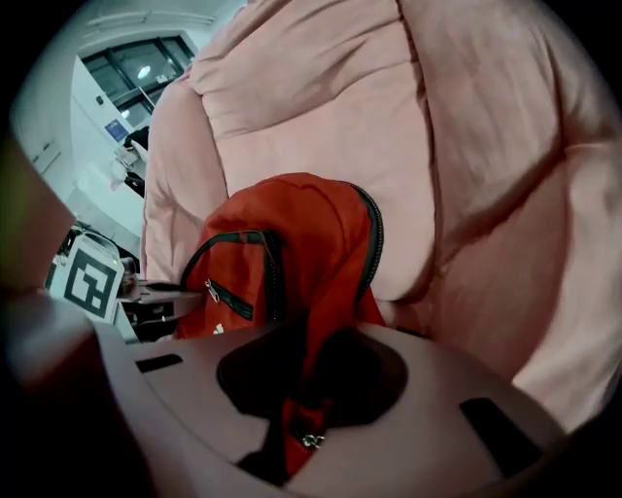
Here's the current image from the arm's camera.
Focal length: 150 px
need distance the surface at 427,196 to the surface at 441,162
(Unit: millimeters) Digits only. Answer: 38
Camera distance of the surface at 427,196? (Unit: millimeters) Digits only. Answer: 128
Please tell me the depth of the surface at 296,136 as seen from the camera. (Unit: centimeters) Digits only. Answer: 17.2
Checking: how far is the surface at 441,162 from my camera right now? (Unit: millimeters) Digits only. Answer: 101
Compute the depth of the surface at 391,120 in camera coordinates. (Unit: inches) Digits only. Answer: 4.5
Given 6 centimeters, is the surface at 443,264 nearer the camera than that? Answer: No.
